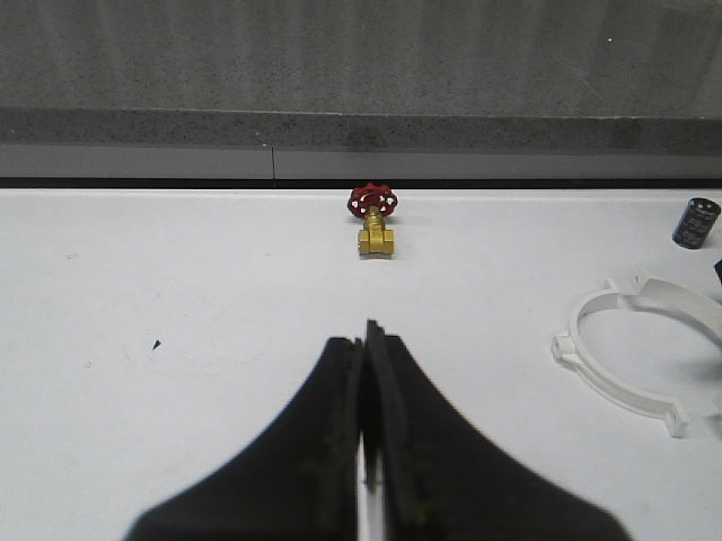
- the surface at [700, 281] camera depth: 0.53 m.
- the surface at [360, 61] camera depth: 0.68 m.
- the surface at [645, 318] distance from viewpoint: 0.49 m.
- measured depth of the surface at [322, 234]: 0.57 m.
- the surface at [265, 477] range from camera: 0.07 m.
